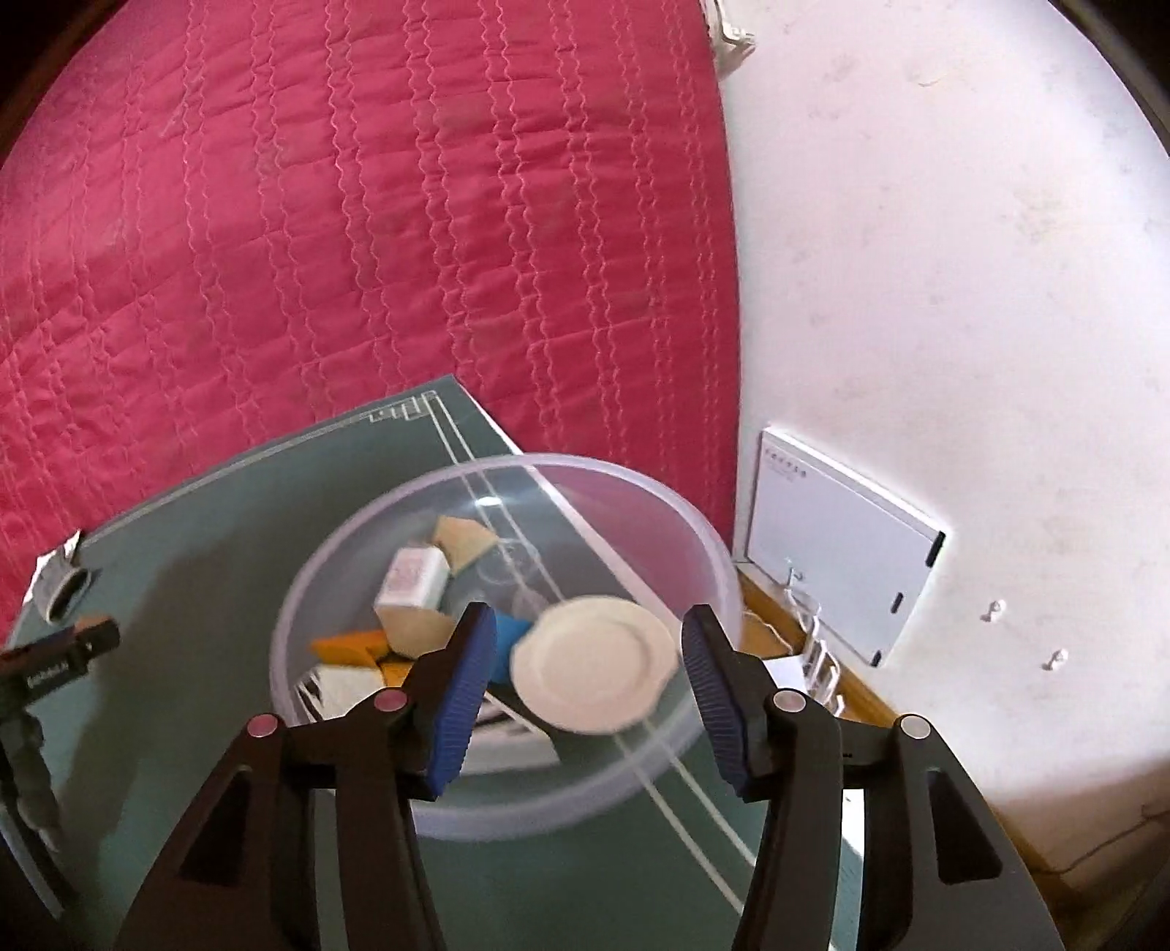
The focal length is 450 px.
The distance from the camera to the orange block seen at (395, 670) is 165 mm.
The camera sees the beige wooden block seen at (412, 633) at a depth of 182 mm.
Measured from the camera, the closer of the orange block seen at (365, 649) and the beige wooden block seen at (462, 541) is the orange block.
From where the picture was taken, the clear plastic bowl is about 274 mm away.
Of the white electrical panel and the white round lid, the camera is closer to the white round lid.
